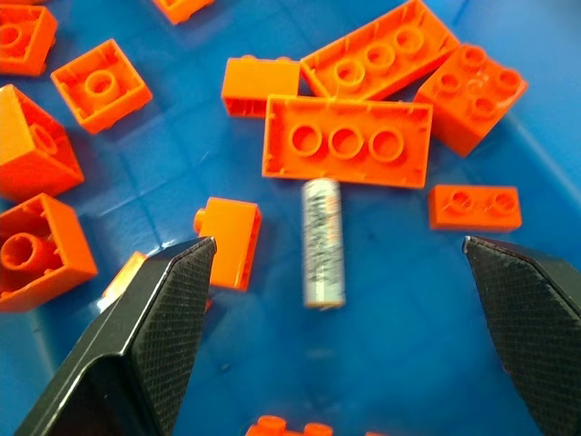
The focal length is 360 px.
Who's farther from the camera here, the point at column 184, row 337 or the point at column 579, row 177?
The point at column 579, row 177.

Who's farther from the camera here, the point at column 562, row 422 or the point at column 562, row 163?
The point at column 562, row 163.

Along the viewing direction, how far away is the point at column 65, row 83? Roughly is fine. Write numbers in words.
One hundred forty-nine millimetres.

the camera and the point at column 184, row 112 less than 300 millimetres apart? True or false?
True.

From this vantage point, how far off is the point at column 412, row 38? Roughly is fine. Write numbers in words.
One hundred forty-eight millimetres.

